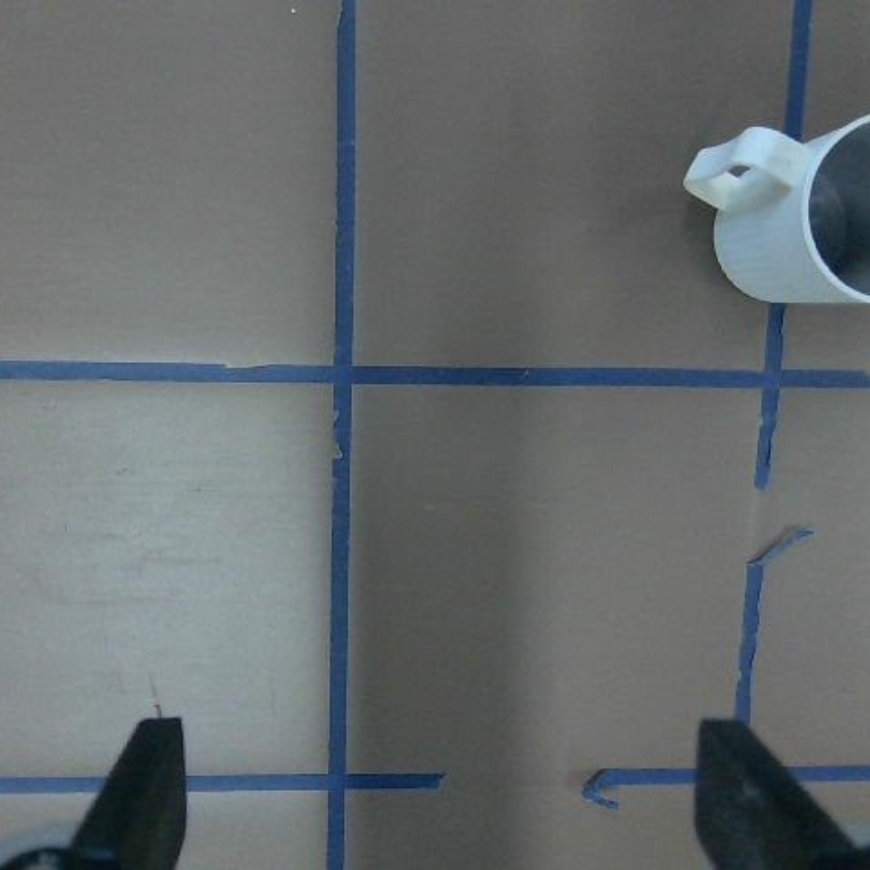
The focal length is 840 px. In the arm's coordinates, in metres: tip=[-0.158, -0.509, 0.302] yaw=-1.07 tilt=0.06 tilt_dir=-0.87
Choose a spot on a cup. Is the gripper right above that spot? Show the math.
Cup: pixel (832, 218)
Where the gripper would land: (364, 486)
Gap right in the picture: about 0.257 m
Gap up in the picture: about 0.141 m
Picture right, in the arm's axes = (cos(yaw), sin(yaw)) = (cos(-1.07), sin(-1.07)) = (0.480, -0.877)
Picture up, in the arm's axes = (-sin(yaw), cos(yaw)) = (0.877, 0.480)
Move = gap right * picture right + gap up * picture up = 0.257 * (0.480, -0.877) + 0.141 * (0.877, 0.480) = (0.247, -0.158) m
New position = tip + move = (-0.158, -0.509) + (0.247, -0.158) = (0.089, -0.667) m
Distance to move = sqrt(0.247^2 + (-0.158)^2) = 0.293 m
Lined up (within 0.02 m)? 0.293 >= 0.02, so no
